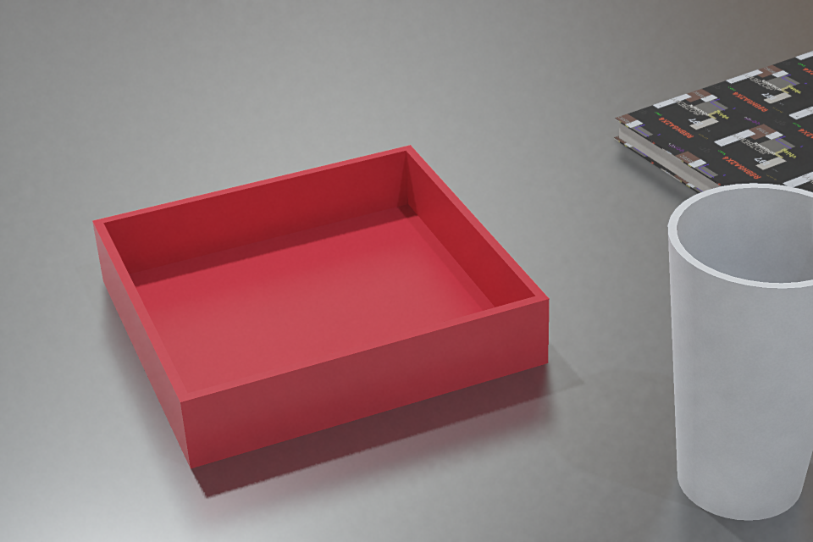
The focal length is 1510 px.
What's the camera depth reading for the cup at <743, 346> in cm? A rough figure will do.
Answer:
51cm
Tell me how far into the scene the tray at <315, 299> sits, measured from the camera. Report lengths in cm. A rough figure will do.
Answer:
68cm
the depth at the surface at <538, 75> in cm? A rough figure will do.
Answer:
87cm
